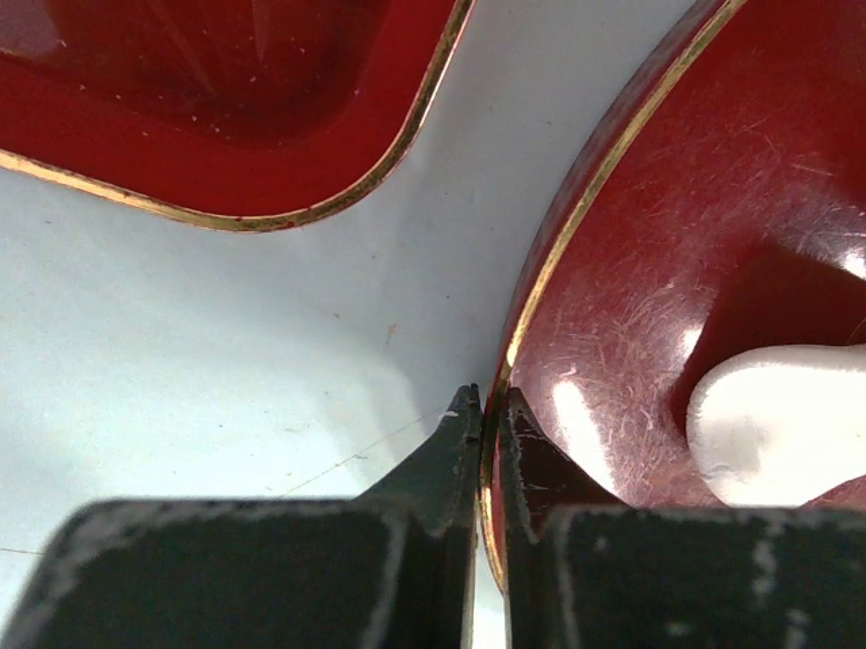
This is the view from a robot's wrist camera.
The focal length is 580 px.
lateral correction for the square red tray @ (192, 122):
53 millimetres left.
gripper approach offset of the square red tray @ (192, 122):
12 millimetres.
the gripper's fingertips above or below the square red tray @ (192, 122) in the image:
Below.
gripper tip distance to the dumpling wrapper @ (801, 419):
93 millimetres.
